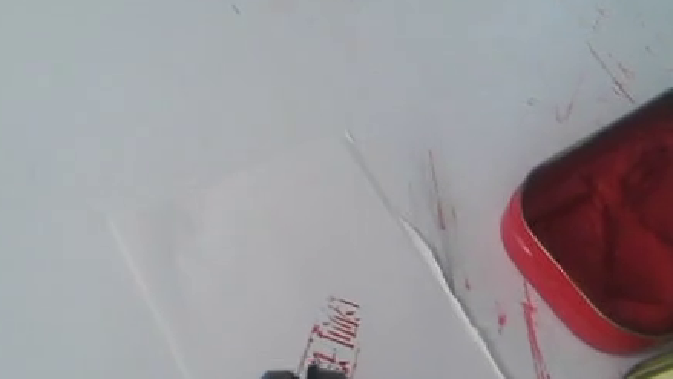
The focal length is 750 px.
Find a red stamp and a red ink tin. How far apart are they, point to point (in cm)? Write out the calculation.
Red stamp: pixel (331, 350), depth ≈ 27.3 cm
Red ink tin: pixel (641, 224), depth ≈ 31.7 cm
Difference across the image ≈ 13.9 cm
Depth difference = 31.7 - 27.3 = 4.4 cm
Straight-line distance = sqrt(difference across the image^2 + depth difference^2) = sqrt(13.9^2 + 4.4^2) = 14.6 cm
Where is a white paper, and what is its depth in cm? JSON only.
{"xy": [273, 267], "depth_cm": 28.6}
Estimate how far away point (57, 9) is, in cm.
33.1
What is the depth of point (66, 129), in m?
0.30
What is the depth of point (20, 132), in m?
0.30
